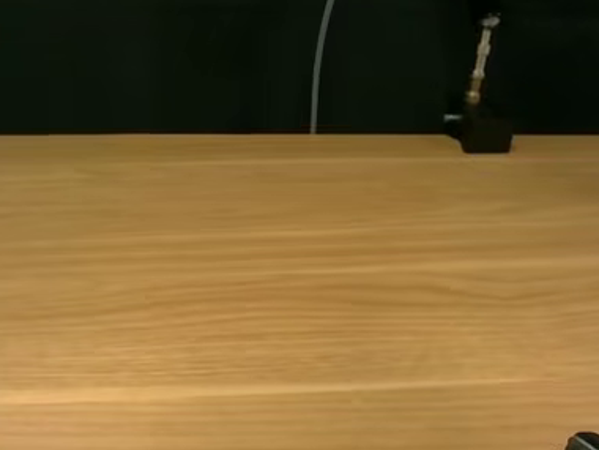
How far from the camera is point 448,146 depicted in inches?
24.26

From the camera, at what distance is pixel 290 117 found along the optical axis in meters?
0.71

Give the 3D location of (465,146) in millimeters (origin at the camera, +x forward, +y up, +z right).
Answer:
(601, 74, 157)

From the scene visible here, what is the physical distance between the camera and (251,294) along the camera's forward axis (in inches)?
14.92

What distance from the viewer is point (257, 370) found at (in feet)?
1.05

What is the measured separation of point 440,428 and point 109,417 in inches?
6.21

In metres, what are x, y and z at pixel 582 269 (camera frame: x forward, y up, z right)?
(0.432, -0.031, 0.192)

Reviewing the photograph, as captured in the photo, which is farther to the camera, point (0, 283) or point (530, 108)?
point (530, 108)

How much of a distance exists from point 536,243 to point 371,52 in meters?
0.32

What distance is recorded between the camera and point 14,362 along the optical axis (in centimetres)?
31.1

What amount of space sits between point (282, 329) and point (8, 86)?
0.47 metres

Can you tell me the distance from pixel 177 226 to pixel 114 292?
8.9cm

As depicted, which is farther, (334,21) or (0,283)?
(334,21)

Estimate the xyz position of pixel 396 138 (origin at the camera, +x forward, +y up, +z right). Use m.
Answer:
(0.625, 0.085, 0.095)

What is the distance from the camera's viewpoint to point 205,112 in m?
0.70

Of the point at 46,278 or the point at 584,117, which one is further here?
the point at 584,117

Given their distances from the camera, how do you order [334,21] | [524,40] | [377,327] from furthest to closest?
1. [524,40]
2. [334,21]
3. [377,327]

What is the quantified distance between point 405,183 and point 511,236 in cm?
10.3

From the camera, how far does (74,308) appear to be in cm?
35.3

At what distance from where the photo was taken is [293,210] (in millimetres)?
477

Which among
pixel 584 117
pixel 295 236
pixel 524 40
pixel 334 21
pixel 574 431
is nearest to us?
pixel 574 431

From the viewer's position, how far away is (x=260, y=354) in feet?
1.09

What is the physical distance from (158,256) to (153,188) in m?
0.10
